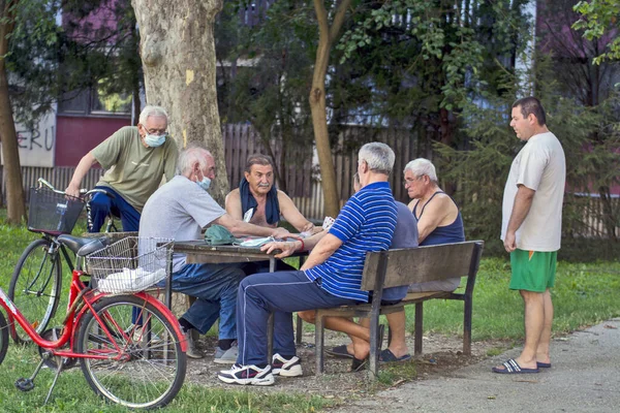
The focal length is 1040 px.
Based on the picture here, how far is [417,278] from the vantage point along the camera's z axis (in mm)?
7027

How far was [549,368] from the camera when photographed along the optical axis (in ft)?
24.1

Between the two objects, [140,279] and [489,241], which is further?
[489,241]

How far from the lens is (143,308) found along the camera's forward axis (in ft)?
18.8

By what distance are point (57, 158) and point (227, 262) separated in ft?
77.4

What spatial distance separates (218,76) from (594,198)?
376 inches

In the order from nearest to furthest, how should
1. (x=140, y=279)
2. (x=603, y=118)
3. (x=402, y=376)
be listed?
(x=140, y=279)
(x=402, y=376)
(x=603, y=118)

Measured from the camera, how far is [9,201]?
20.0 meters

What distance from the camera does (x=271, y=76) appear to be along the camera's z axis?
22016 mm

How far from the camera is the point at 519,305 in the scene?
11.0 metres

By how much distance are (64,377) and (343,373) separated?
5.96 ft

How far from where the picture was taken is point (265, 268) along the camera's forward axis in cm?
748

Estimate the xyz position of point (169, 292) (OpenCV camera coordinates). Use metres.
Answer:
(-0.89, 0.55, 6.65)

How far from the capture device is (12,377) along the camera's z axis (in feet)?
21.0

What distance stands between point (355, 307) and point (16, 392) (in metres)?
2.14

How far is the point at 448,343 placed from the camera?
8.58m

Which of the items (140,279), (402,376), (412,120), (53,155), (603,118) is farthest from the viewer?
(53,155)

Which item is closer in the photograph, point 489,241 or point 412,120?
point 489,241

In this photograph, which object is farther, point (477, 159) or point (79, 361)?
point (477, 159)

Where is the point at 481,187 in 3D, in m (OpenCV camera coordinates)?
(2.57, -0.29, 15.69)

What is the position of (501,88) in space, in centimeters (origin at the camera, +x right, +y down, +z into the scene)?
(305, -188, 1662)

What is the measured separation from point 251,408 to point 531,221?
249cm

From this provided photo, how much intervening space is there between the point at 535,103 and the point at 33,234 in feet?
38.1
